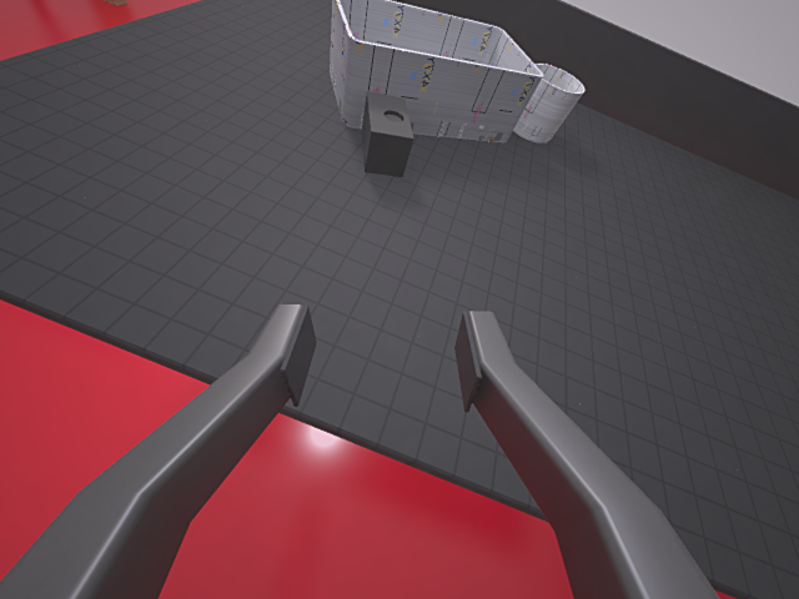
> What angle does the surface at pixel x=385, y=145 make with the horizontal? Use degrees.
90
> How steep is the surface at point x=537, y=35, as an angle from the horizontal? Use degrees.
90
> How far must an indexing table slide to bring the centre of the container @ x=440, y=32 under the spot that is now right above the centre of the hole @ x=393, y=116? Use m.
0.161
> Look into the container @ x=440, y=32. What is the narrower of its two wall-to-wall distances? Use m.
0.148
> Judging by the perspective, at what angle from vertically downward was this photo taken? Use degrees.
34
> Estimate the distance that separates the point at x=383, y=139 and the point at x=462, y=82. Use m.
0.153
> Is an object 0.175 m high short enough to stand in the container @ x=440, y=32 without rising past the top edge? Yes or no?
No
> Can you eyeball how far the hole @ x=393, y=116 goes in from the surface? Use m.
0.005
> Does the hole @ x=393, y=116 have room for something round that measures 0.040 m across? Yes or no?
No
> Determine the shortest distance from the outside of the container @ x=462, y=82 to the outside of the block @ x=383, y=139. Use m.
0.006
